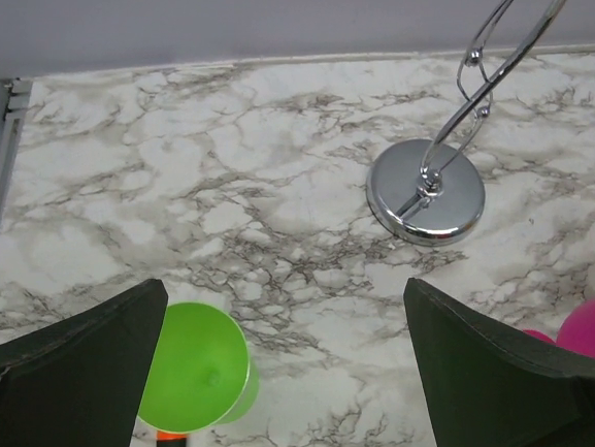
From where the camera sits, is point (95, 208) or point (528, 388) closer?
point (528, 388)

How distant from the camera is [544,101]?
0.592 meters

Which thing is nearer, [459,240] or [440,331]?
[440,331]

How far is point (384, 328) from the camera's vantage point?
437 millimetres

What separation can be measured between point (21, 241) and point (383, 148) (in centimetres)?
46.1

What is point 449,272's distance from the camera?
46.9 centimetres

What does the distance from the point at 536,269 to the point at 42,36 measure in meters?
0.700

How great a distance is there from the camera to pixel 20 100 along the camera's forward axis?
1.900 ft

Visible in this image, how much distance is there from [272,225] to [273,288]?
0.079 metres

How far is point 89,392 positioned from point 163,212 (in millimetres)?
418

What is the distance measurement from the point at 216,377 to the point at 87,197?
29.0cm

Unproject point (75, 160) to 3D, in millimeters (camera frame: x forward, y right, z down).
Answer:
(524, -286, -81)

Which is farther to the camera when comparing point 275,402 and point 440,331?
point 275,402

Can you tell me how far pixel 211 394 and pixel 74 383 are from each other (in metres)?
0.276

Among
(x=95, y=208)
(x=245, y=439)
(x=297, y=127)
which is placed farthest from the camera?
(x=297, y=127)

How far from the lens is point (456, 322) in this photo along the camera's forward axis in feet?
0.326

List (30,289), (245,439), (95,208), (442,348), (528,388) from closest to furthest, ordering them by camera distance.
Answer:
(528,388) → (442,348) → (245,439) → (30,289) → (95,208)

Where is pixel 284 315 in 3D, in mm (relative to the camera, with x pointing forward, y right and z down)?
(441, -15, 101)

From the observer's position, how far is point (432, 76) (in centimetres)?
60.8

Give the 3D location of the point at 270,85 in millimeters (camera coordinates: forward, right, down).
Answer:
(590, -39, -200)

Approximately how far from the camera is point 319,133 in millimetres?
554

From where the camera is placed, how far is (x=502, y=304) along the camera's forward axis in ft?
1.485

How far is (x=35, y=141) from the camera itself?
0.535 metres
